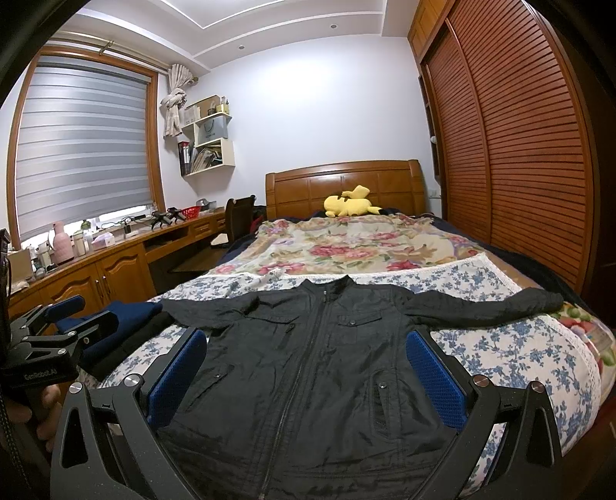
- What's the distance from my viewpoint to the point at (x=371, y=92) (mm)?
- 1910 millimetres.
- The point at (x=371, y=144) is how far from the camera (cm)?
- 209.6 centimetres.
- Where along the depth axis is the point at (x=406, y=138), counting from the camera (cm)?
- 201.6 centimetres.
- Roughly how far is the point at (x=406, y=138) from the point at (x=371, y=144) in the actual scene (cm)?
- 34.6 centimetres.
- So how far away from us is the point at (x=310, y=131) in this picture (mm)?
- 2127 millimetres.
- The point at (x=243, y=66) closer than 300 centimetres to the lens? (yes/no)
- Yes.
